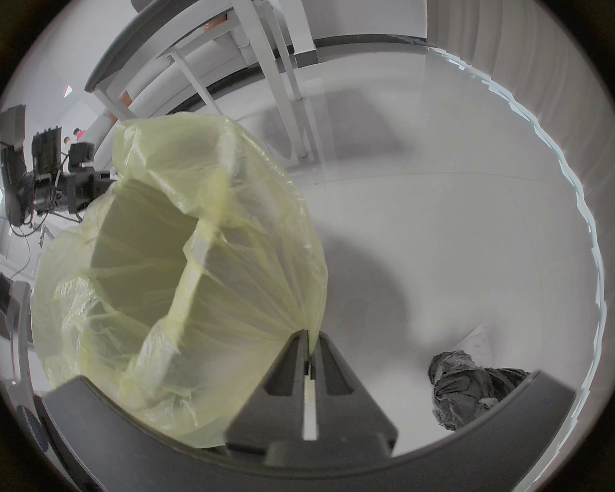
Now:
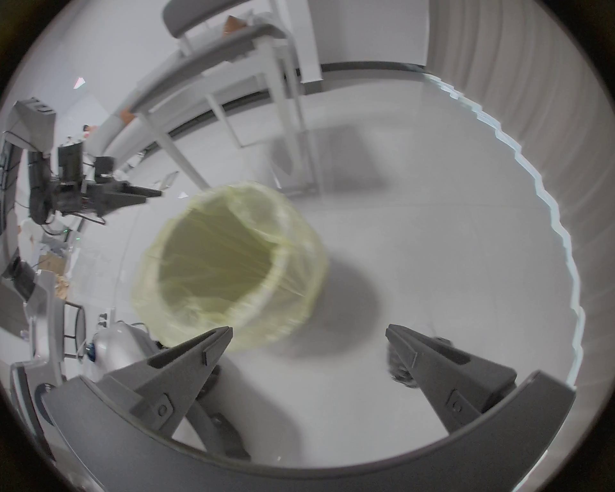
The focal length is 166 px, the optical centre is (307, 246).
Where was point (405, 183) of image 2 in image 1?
[426, 147]
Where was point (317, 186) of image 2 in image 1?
[316, 154]
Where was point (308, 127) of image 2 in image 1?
[303, 95]
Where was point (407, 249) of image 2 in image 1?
[440, 228]
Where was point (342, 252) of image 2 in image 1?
[353, 235]
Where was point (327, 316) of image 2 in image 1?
[336, 325]
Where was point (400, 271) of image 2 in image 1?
[432, 258]
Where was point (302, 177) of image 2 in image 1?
[296, 142]
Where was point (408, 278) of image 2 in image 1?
[444, 268]
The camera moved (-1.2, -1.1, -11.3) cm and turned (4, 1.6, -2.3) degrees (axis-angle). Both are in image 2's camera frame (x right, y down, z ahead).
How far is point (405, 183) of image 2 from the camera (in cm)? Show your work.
In image 1: (426, 147)
Lens distortion: too large to triangulate
Estimated depth ≈ 45.6 cm
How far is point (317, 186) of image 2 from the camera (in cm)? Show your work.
In image 1: (316, 154)
Lens distortion: too large to triangulate
Estimated depth ≈ 51.3 cm
